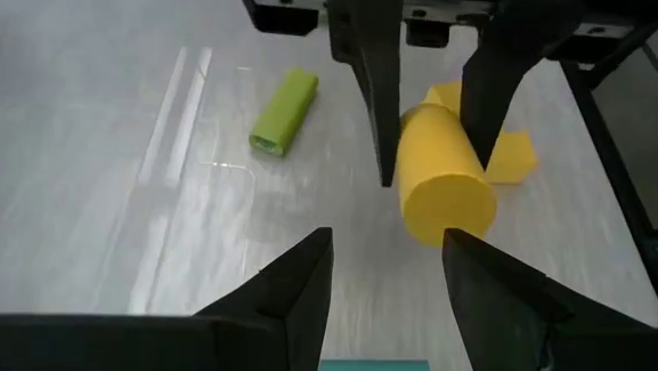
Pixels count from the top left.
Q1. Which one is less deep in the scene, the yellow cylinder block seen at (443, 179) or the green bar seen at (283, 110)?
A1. The yellow cylinder block.

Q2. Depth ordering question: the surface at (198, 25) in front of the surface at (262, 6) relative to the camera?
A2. No.

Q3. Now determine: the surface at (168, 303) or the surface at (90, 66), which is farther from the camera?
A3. The surface at (90, 66).

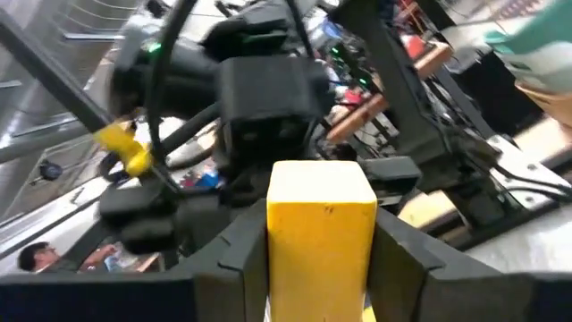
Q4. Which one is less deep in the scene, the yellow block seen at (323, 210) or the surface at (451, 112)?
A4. The yellow block seen at (323, 210).

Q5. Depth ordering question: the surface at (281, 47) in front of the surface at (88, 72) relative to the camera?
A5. Yes.

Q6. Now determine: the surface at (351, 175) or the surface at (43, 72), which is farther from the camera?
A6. The surface at (43, 72).

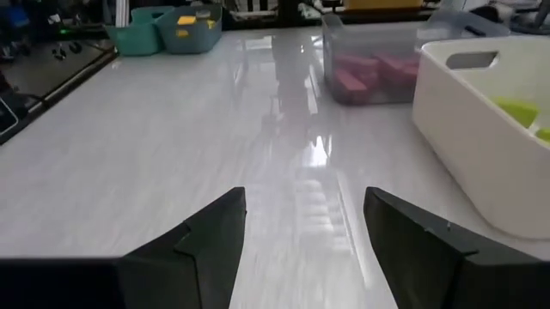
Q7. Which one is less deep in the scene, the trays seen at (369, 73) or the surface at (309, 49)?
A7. The trays seen at (369, 73).

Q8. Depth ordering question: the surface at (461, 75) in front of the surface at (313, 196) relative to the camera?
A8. No.

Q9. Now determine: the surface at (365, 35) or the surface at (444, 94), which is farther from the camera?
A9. The surface at (365, 35).

